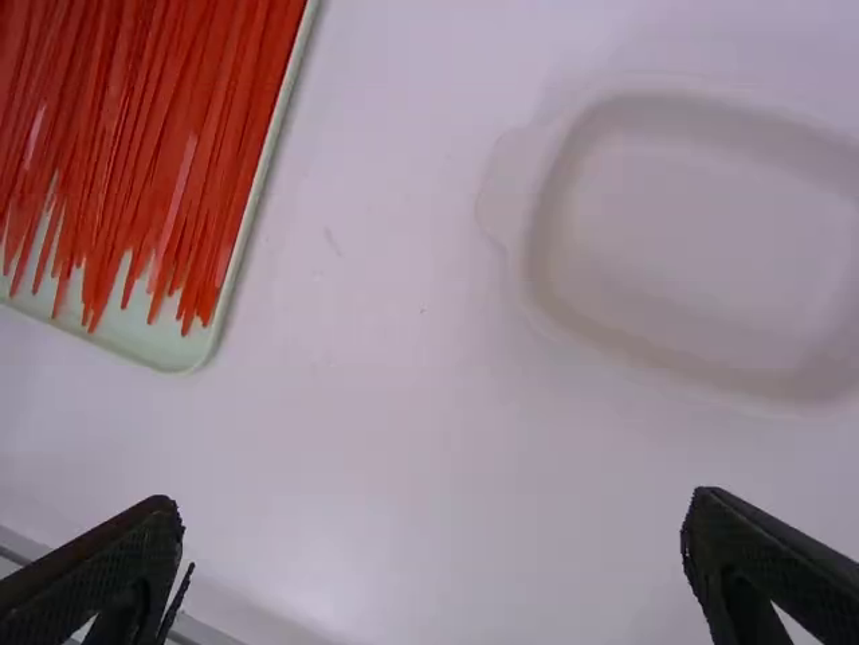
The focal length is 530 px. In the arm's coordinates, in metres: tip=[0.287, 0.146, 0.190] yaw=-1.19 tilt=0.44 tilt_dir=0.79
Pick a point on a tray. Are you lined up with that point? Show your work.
Tray: pixel (161, 352)
Going straight down, the gripper lands at: (504, 367)
Error right in the image ≈ -0.228 m
Error up in the image ≈ 0.006 m
Image right, in the arm's axes = (cos(yaw), sin(yaw)) = (cos(-1.19), sin(-1.19)) = (0.372, -0.928)
Image up, in the arm's axes = (-sin(yaw), cos(yaw)) = (0.928, 0.372)
Move = error right × image right + error up × image up = -0.228 × (0.372, -0.928) + 0.006 × (0.928, 0.372) = (-0.079, 0.214) m
Target = tip + move = (0.287, 0.146) + (-0.079, 0.214) = (0.208, 0.360) m
Length of the move = √((-0.079)² + 0.214²) = 0.228 m
Lined up (within 0.02 m)? 0.228 ≥ 0.02, so no
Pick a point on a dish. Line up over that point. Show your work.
Dish: pixel (698, 229)
Going straight down, the gripper lands at: (504, 367)
Error right in the image ≈ 0.106 m
Error up in the image ≈ 0.077 m
Image right, in the arm's axes = (cos(yaw), sin(yaw)) = (cos(-1.19), sin(-1.19)) = (0.372, -0.928)
Image up, in the arm's axes = (-sin(yaw), cos(yaw)) = (0.928, 0.372)
Move = error right × image right + error up × image up = 0.106 × (0.372, -0.928) + 0.077 × (0.928, 0.372) = (0.111, -0.070) m
Target = tip + move = (0.287, 0.146) + (0.111, -0.070) = (0.398, 0.076) m
Length of the move = √(0.111² + (-0.070)²) = 0.131 m
Lined up before moving (within 0.02 m)? 0.131 ≥ 0.02, so no
